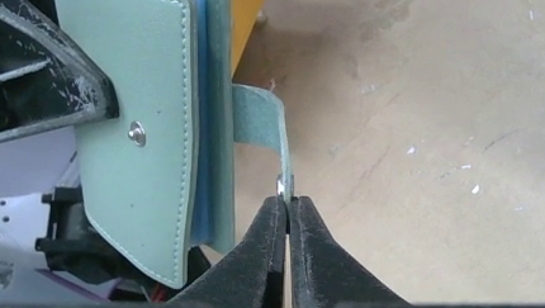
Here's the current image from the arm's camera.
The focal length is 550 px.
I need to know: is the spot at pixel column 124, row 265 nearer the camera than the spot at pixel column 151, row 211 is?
nope
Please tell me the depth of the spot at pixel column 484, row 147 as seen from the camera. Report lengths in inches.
17
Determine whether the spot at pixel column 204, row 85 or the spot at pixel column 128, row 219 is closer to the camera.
spot at pixel column 204, row 85
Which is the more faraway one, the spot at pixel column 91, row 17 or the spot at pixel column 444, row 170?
spot at pixel column 444, row 170
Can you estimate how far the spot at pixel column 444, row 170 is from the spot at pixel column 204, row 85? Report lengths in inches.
13
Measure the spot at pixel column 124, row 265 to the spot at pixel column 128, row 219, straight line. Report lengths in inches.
16
